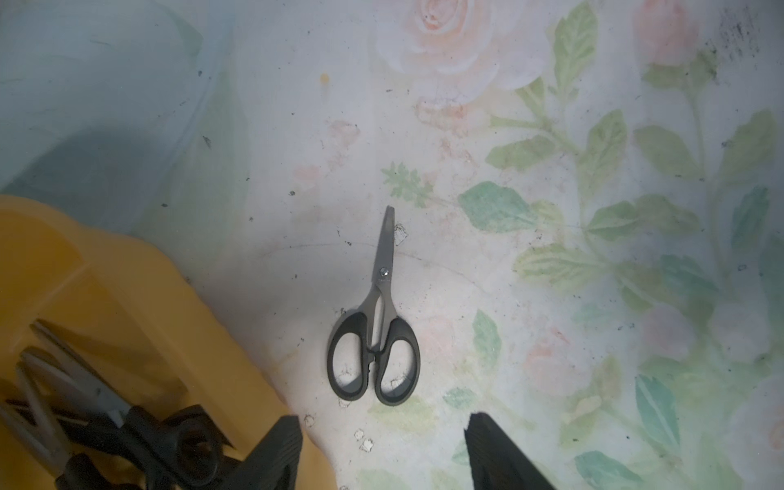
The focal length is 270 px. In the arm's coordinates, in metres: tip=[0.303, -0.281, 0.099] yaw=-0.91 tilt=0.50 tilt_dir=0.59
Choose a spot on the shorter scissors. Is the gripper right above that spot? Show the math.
Shorter scissors: at (396, 330)
Where the gripper would land: (378, 350)
Gap right in the picture ≈ 0.011 m
Gap up in the picture ≈ 0.011 m
Picture right, in the arm's axes = (cos(yaw), sin(yaw)) = (cos(-0.91), sin(-0.91)) = (0.614, -0.790)
Picture up, in the arm's axes = (-sin(yaw), cos(yaw)) = (0.790, 0.614)
Move = gap right × picture right + gap up × picture up = 0.011 × (0.614, -0.790) + 0.011 × (0.790, 0.614) = (0.015, -0.002) m
Goal = tip + move = (0.303, -0.281) + (0.015, -0.002) = (0.318, -0.283) m
Length of the move = √(0.015² + (-0.002)²) = 0.015 m
Lined up (within 0.02 m)? 0.015 < 0.02, so yes
